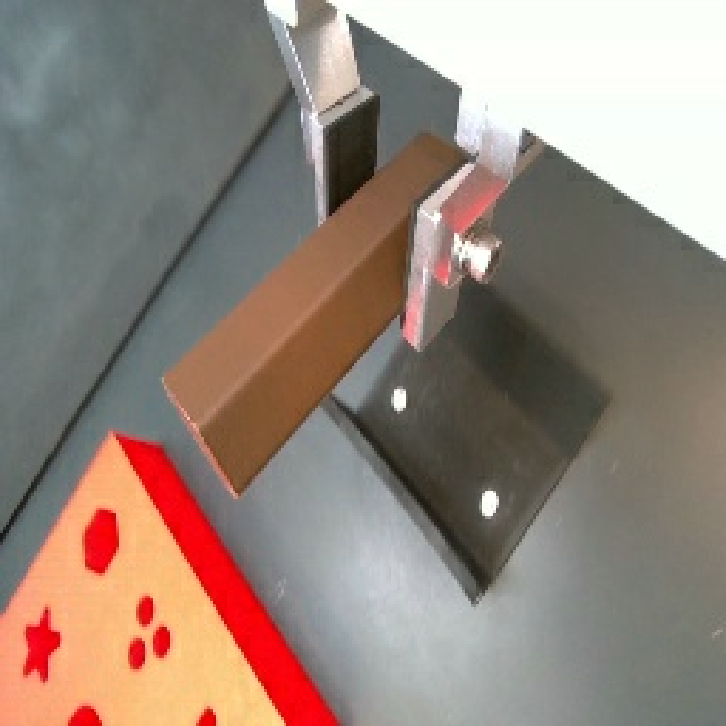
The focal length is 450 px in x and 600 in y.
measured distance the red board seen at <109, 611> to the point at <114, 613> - 5 mm
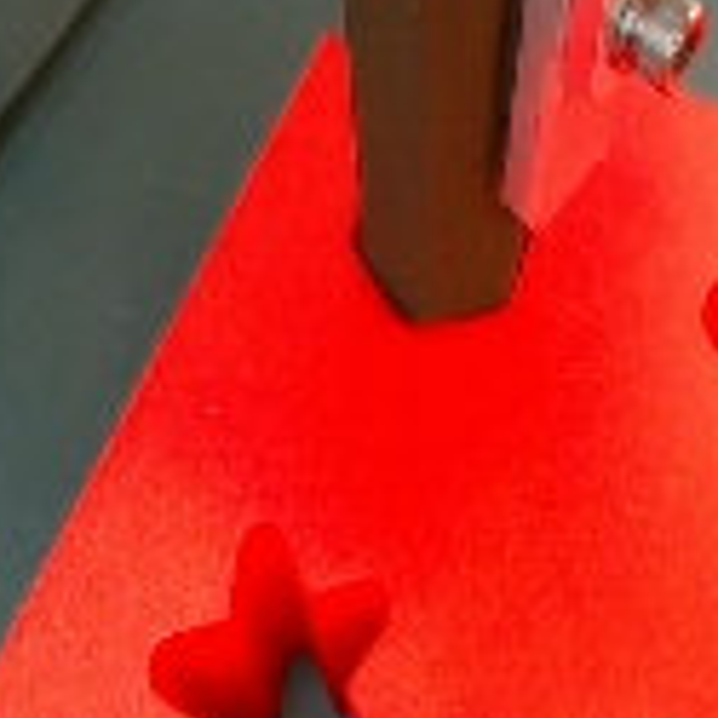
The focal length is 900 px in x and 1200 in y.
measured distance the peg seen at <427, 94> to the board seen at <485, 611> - 62 mm
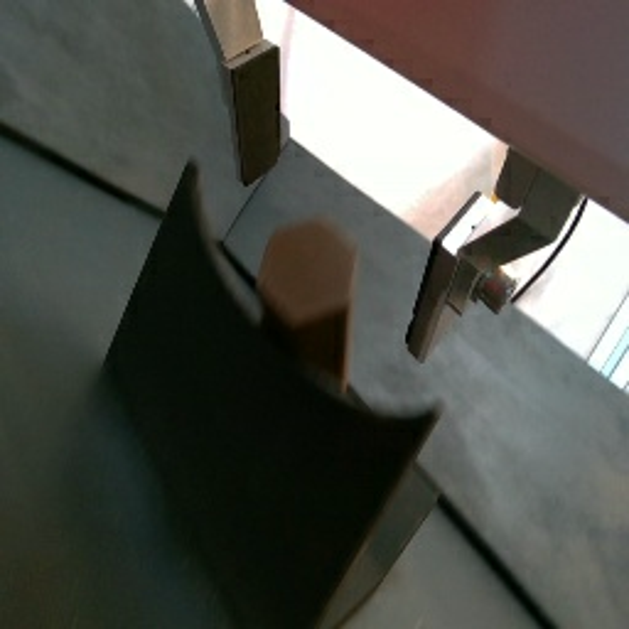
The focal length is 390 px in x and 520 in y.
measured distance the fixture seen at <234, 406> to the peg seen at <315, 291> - 39 mm
